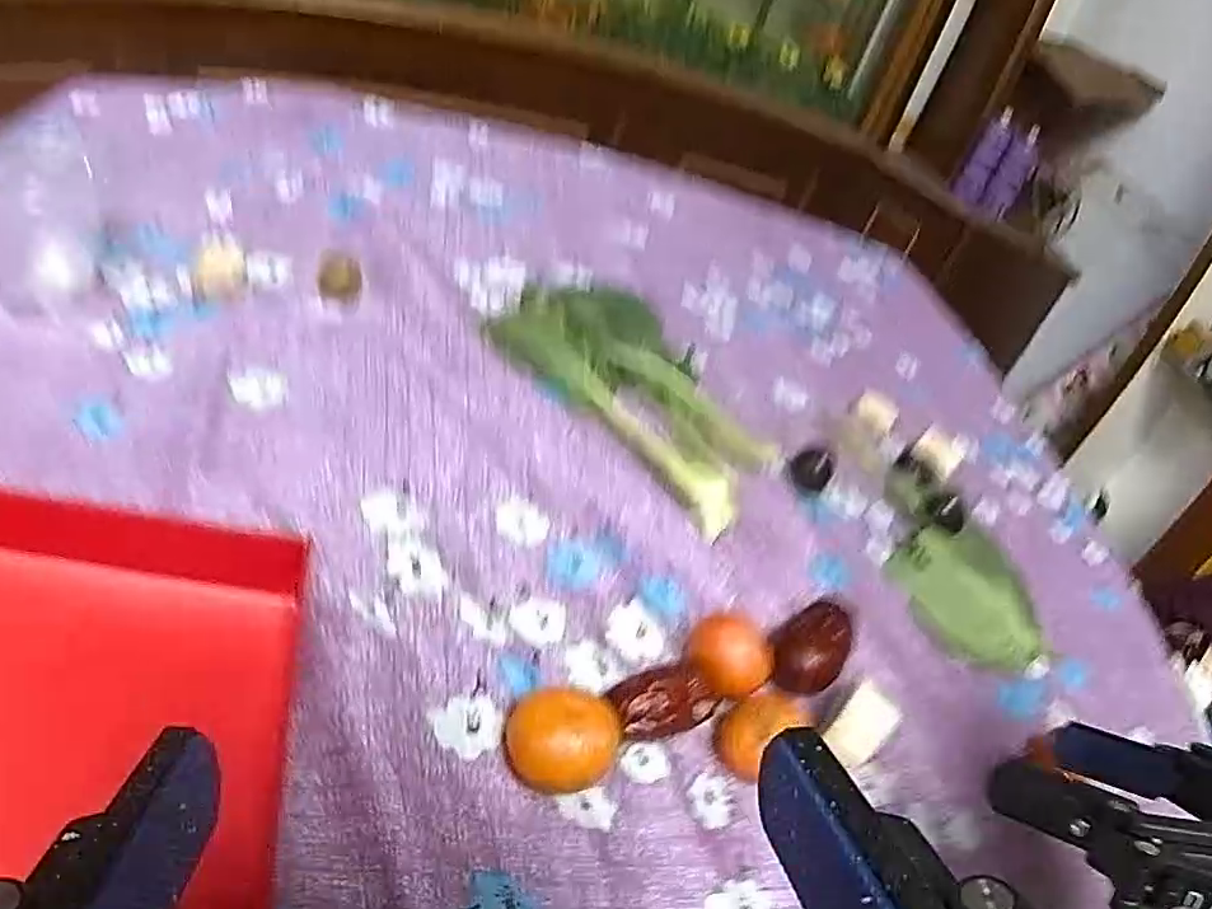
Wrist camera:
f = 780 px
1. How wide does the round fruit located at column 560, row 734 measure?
Approximately 37 millimeters
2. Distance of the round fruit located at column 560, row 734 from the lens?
Approximately 231 millimeters
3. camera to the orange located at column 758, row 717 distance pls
Approximately 258 millimeters
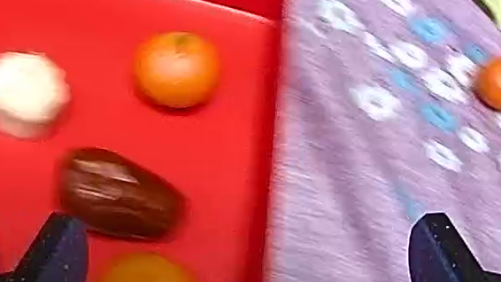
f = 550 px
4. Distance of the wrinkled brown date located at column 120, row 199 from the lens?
Approximately 180 millimeters
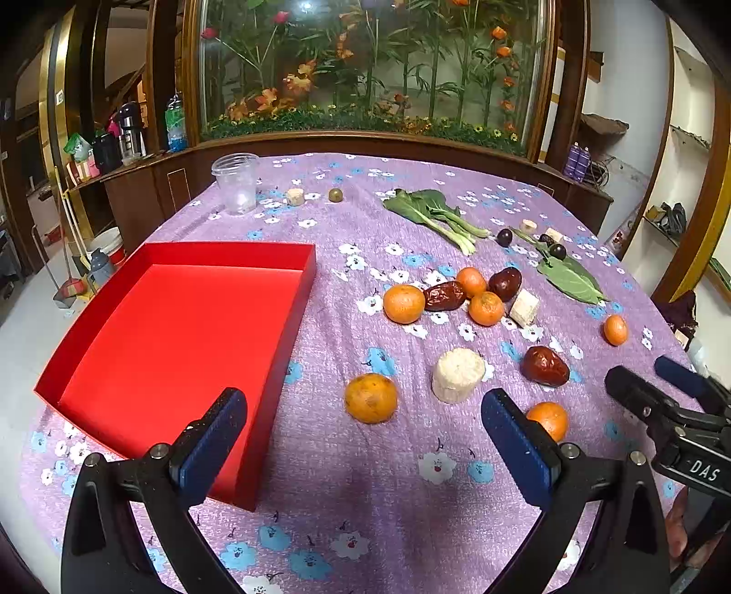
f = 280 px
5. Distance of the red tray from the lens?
Approximately 226 millimeters
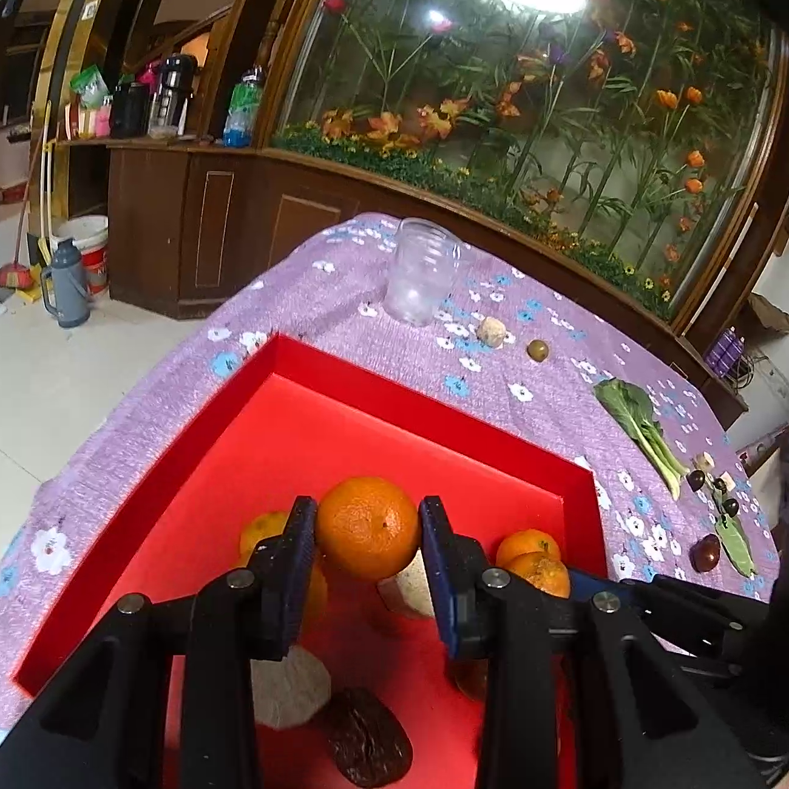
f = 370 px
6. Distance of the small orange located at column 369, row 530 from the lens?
Approximately 102 millimeters
